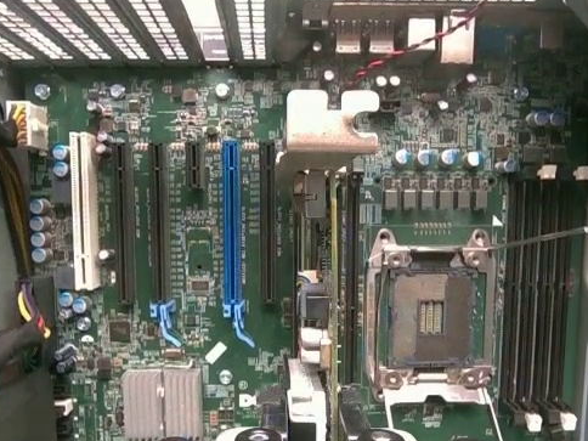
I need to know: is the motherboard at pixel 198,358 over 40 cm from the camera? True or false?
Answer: False
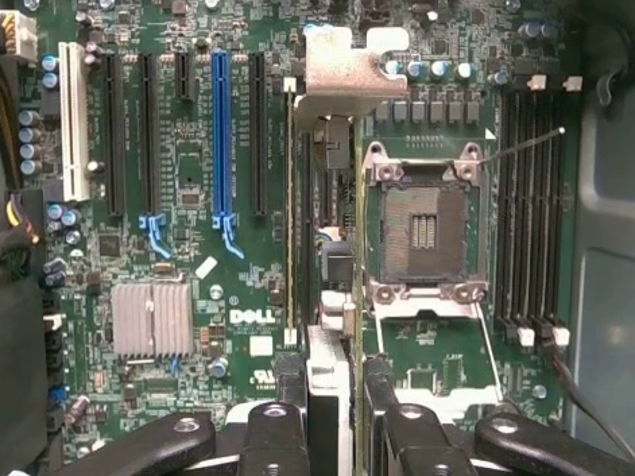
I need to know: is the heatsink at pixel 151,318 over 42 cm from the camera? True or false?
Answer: False
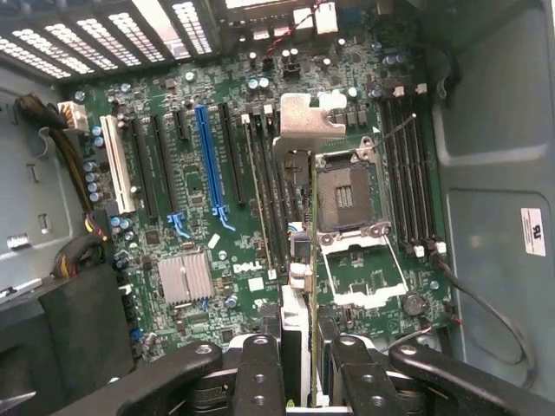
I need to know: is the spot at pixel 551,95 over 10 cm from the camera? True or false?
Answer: True
